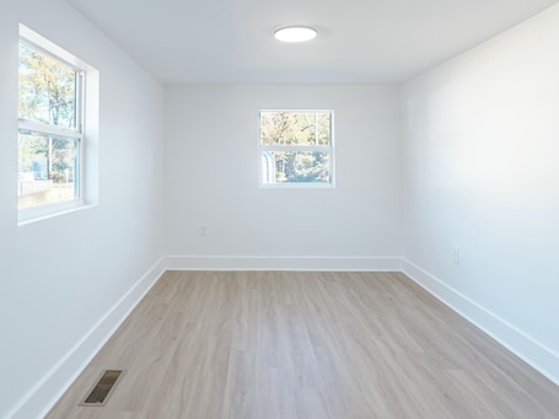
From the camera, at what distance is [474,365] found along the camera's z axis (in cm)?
250

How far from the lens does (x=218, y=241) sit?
454 cm

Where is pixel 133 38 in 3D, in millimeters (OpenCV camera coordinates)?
(-1100, -1282, 2679)

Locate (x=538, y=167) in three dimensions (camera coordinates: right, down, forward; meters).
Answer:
(1.62, -0.27, 2.51)

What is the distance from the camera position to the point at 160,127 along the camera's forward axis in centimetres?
423

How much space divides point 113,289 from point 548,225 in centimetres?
301

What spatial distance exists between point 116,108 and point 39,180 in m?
1.07

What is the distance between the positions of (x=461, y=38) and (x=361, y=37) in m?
0.75

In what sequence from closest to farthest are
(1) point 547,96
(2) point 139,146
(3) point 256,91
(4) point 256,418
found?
1. (4) point 256,418
2. (1) point 547,96
3. (2) point 139,146
4. (3) point 256,91

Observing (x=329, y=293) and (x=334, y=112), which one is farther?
(x=334, y=112)

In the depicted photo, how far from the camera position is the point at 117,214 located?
2.96 metres

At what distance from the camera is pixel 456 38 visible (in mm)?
2917

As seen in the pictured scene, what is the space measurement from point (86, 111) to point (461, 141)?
3063 mm

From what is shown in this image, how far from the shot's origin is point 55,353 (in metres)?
1.98

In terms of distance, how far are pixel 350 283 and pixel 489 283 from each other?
1.44 meters

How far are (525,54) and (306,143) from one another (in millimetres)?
2438

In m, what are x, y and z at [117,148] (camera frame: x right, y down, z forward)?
(-1.32, -0.50, 2.93)

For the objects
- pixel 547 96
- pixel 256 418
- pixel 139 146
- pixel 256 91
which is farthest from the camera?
pixel 256 91

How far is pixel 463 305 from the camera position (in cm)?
335

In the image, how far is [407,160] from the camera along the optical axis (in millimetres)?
4507

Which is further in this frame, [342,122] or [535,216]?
[342,122]

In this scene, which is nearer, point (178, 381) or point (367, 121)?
point (178, 381)

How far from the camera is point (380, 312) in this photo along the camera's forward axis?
3349mm
